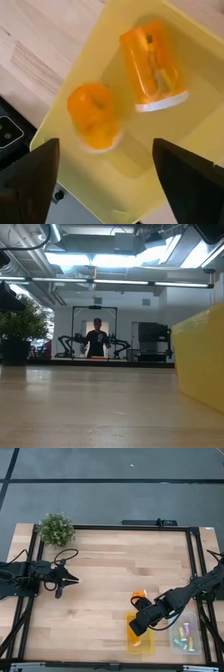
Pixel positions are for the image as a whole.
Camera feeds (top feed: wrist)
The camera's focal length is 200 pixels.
Query: What's the spacing between the jaw tips and the yellow bin at (216, 118)?
Result: roughly 13.3 centimetres
